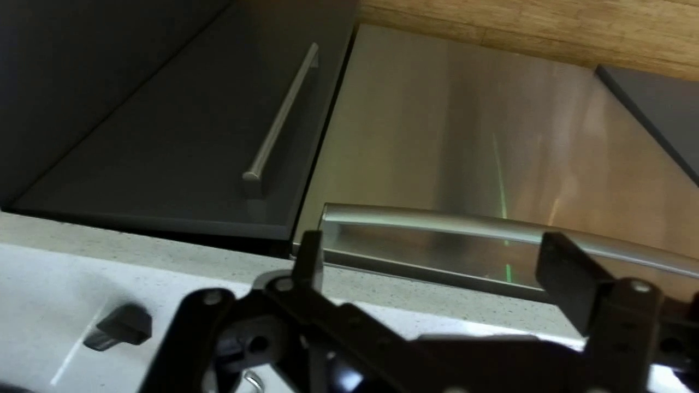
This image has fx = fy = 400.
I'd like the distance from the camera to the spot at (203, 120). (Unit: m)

The spot at (203, 120) sits about 0.518 m away.

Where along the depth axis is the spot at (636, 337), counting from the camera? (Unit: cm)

I'd say 8.7 cm.

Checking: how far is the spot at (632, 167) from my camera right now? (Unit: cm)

64.0 cm.

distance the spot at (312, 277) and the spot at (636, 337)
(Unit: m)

Straight line: 0.084 m.

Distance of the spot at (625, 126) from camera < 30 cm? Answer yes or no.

No

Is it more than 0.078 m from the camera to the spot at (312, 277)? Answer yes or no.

Yes

